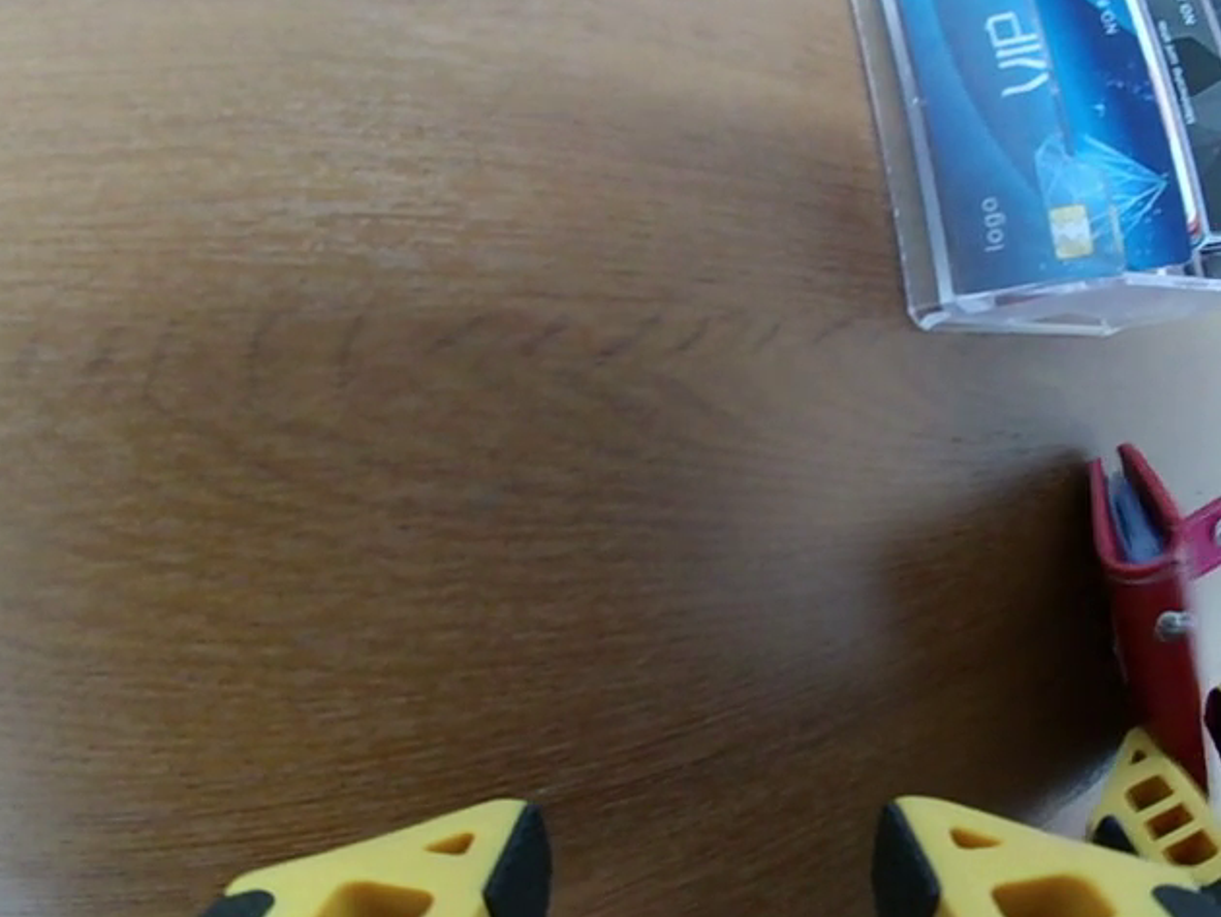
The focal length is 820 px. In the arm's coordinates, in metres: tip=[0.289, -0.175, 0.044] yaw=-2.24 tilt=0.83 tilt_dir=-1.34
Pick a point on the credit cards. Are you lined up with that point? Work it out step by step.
Credit cards: pixel (1070, 103)
Going straight down, the gripper lands at: (607, 758)
Error right in the picture ≈ 0.086 m
Error up in the picture ≈ 0.124 m
Picture right, in the arm's axes = (cos(yaw), sin(yaw)) = (cos(-2.24), sin(-2.24)) = (-0.620, -0.784)
Picture up, in the arm's axes = (-sin(yaw), cos(yaw)) = (0.784, -0.620)
Move = error right × picture right + error up × picture up = 0.086 × (-0.620, -0.784) + 0.124 × (0.784, -0.620) = (0.044, -0.144) m
Goal = tip + move = (0.289, -0.175) + (0.044, -0.144) = (0.333, -0.319) m
Distance to move = √(0.044² + (-0.144)²) = 0.151 m
Lined up (within 0.02 m)? 0.151 ≥ 0.02, so no
